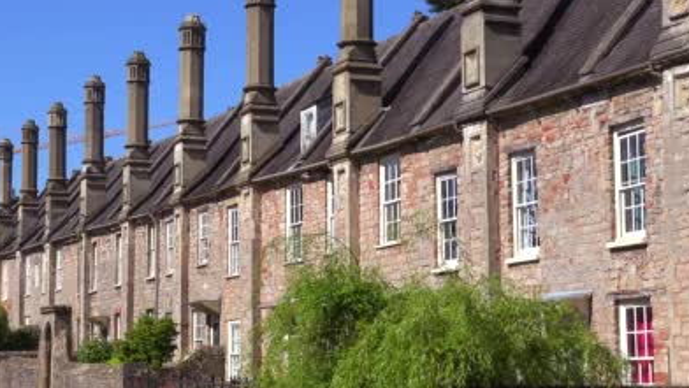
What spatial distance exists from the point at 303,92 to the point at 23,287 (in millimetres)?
24493

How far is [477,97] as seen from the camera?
81.6 ft

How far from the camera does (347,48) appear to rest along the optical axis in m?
30.8

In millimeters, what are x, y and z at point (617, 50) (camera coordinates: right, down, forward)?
(4605, -2432, 21923)

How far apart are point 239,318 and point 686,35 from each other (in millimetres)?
18851

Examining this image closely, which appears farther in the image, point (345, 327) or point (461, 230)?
point (461, 230)

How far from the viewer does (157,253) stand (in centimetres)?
4218

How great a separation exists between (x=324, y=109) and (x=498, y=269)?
11.5 meters

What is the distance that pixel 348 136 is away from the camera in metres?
29.5

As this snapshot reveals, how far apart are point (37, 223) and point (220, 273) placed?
1048 inches

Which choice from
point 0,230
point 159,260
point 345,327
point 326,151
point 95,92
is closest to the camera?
point 345,327

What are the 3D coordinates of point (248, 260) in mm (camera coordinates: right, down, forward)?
(-2604, 1816, 34745)

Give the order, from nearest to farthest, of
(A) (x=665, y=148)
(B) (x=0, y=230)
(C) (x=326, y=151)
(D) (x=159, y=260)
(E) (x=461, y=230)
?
(A) (x=665, y=148) → (E) (x=461, y=230) → (C) (x=326, y=151) → (D) (x=159, y=260) → (B) (x=0, y=230)

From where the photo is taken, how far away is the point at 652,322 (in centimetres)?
2036

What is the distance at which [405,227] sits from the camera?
26.6 meters

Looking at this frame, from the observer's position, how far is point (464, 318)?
45.1ft

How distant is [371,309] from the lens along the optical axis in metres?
15.9

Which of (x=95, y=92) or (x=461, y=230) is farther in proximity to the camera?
(x=95, y=92)

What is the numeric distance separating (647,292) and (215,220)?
64.4ft

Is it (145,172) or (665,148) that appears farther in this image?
(145,172)

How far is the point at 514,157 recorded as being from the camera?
78.4ft

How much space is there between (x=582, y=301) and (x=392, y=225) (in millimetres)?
6870

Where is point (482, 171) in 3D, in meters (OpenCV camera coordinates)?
(2.58, -0.43, 24.16)
